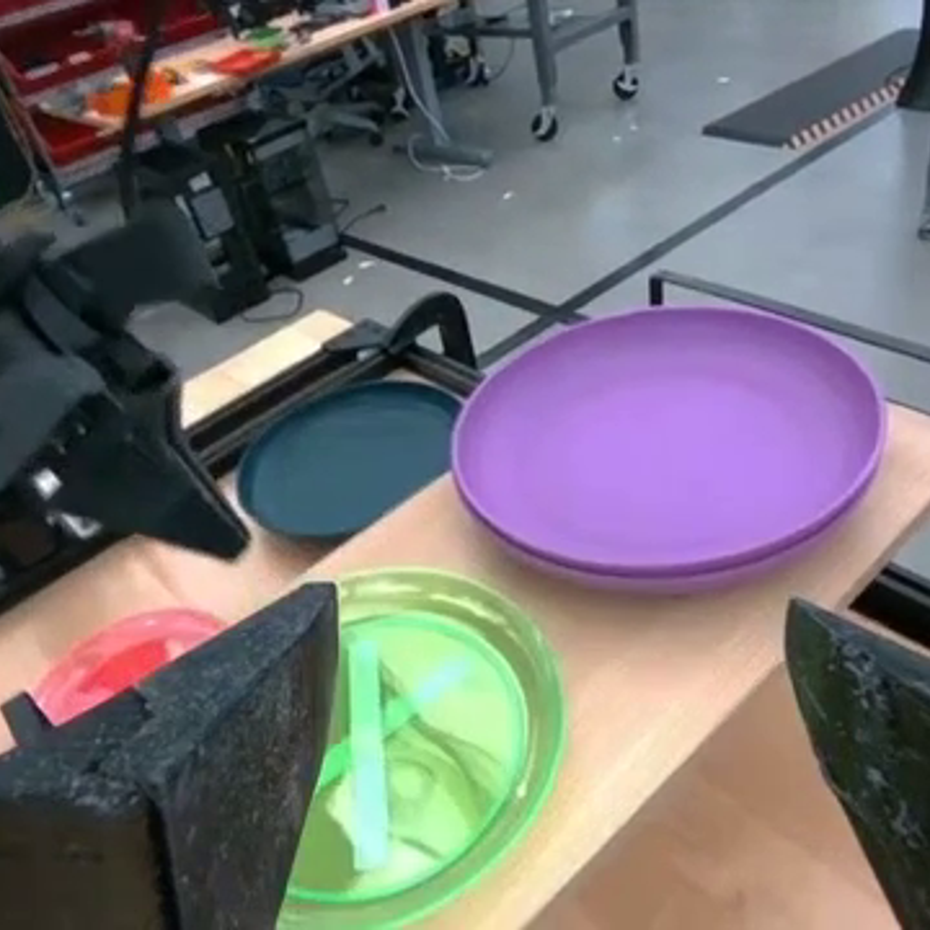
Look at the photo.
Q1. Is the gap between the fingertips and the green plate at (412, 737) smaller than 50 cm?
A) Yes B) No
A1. A) Yes

